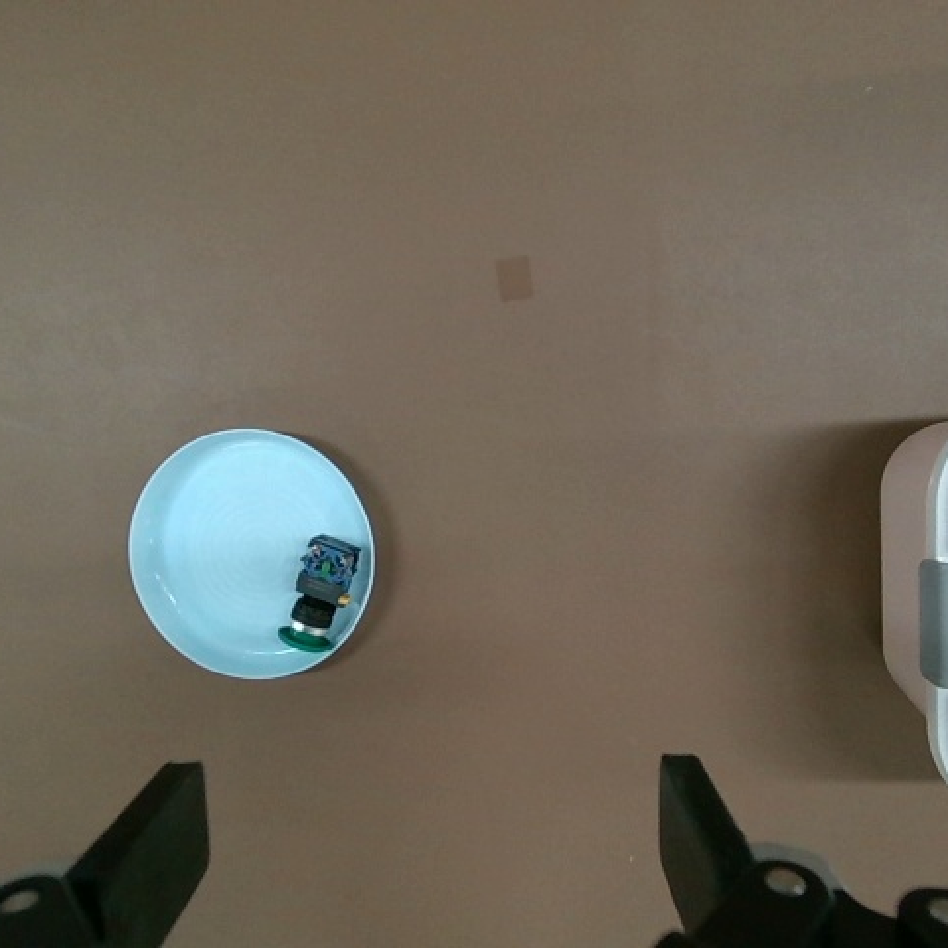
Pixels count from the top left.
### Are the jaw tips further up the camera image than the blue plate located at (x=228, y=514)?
No

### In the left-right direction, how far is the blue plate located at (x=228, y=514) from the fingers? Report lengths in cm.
Left 18.2 cm

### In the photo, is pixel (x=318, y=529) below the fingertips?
No

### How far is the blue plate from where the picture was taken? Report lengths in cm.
56.8 cm

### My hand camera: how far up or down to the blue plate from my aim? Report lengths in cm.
Up 0.3 cm

